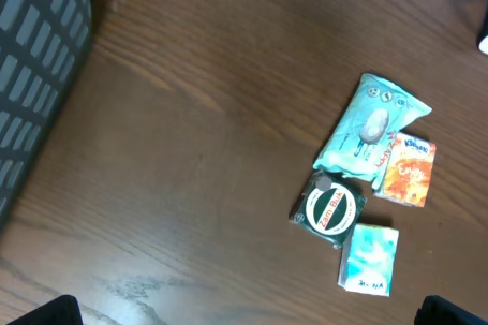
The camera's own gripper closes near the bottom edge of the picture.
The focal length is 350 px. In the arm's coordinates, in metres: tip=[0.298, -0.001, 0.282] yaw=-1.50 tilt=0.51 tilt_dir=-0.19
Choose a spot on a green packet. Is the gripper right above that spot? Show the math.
Green packet: at (327, 208)
Going straight down, the gripper lands at: (207, 233)
Offset right in the image ≈ 0.127 m
Offset up in the image ≈ 0.029 m
Image right, in the arm's axes = (cos(yaw), sin(yaw)) = (cos(-1.50), sin(-1.50)) = (0.071, -0.997)
Image up, in the arm's axes = (-sin(yaw), cos(yaw)) = (0.997, 0.071)
Move = offset right * image right + offset up * image up = 0.127 * (0.071, -0.997) + 0.029 * (0.997, 0.071) = (0.038, -0.125) m
Target = tip + move = (0.298, -0.001) + (0.038, -0.125) = (0.336, -0.126) m
Length of the move = sqrt(0.038^2 + (-0.125)^2) = 0.131 m
Lined up (within 0.02 m)? 0.131 >= 0.02, so no
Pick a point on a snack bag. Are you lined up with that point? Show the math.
Snack bag: at (404, 188)
Going straight down, the gripper lands at: (207, 233)
Offset right in the image ≈ 0.213 m
Offset up in the image ≈ 0.052 m
Image right, in the arm's axes = (cos(yaw), sin(yaw)) = (cos(-1.50), sin(-1.50)) = (0.071, -0.997)
Image up, in the arm's axes = (-sin(yaw), cos(yaw)) = (0.997, 0.071)
Move = offset right * image right + offset up * image up = 0.213 * (0.071, -0.997) + 0.052 * (0.997, 0.071) = (0.067, -0.209) m
Target = tip + move = (0.298, -0.001) + (0.067, -0.209) = (0.365, -0.210) m
Length of the move = sqrt(0.067^2 + (-0.209)^2) = 0.219 m
Lined up (within 0.02 m)? 0.219 >= 0.02, so no
